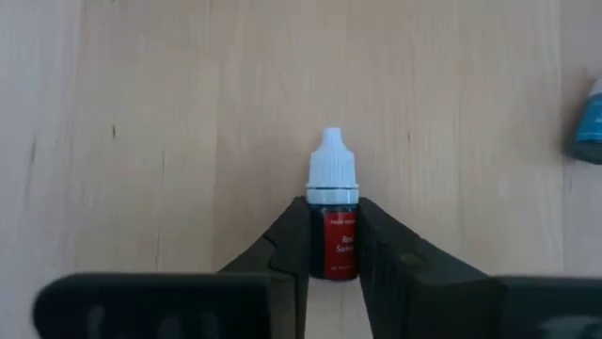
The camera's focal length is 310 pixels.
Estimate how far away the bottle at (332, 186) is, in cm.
10.1
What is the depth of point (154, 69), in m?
0.101
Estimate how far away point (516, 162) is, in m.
0.119
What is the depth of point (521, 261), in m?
0.118
